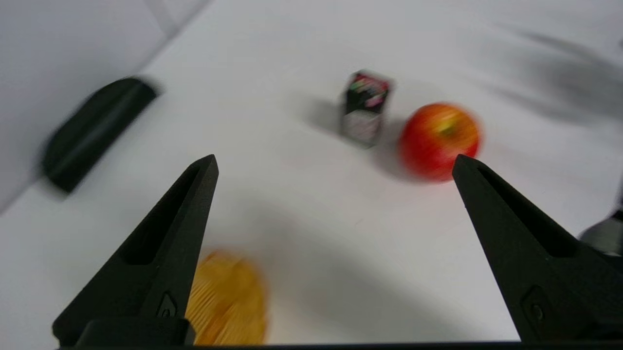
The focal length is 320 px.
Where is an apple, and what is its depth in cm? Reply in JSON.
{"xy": [440, 136], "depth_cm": 29.9}
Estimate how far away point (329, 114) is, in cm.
40.0
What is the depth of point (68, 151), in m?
0.376
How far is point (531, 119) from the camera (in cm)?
37.1
